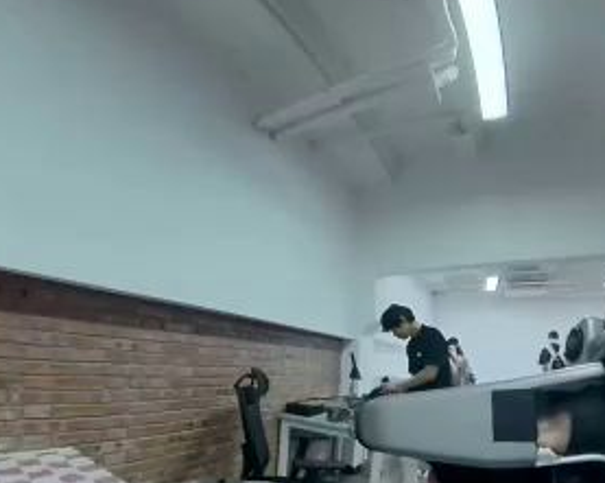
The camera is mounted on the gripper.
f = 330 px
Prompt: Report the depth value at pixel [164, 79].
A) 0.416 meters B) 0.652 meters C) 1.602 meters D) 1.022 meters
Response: C)

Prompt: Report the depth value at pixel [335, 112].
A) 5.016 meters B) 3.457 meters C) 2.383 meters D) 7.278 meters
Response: C)

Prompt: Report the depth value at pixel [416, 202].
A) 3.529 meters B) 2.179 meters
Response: A)

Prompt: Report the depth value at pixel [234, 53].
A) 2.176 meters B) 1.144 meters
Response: A)

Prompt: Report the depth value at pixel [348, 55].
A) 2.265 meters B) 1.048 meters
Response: A)

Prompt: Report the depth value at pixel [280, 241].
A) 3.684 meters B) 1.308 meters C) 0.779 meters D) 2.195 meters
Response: D)

